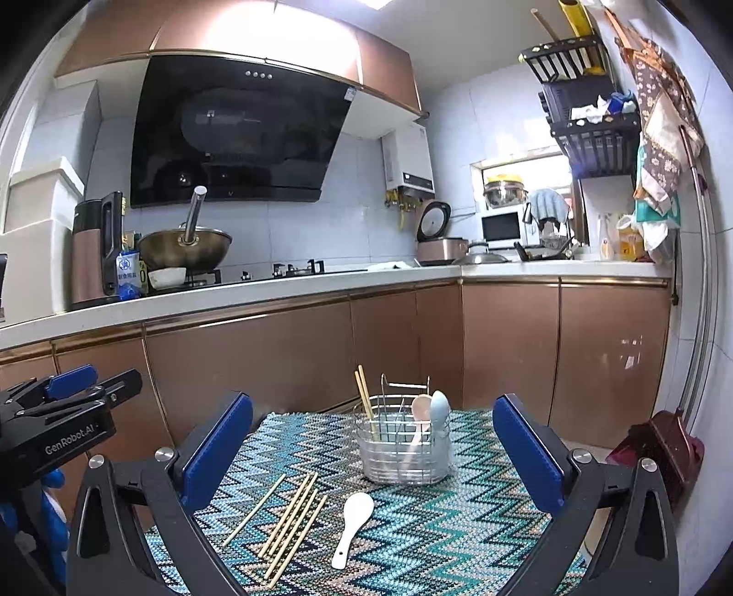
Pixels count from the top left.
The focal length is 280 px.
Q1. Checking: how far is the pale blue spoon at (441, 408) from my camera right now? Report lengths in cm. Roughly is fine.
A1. The camera is 37 cm from the pale blue spoon at (441, 408).

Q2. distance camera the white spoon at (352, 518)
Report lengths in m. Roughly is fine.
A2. The depth is 0.32 m.

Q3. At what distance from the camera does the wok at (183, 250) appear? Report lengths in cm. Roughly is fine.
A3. The wok at (183, 250) sits about 64 cm away.

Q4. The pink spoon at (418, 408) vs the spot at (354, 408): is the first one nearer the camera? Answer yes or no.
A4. yes

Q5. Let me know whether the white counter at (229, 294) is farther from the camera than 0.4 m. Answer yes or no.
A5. yes

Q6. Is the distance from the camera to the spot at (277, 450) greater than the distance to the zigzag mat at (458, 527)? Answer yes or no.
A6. yes

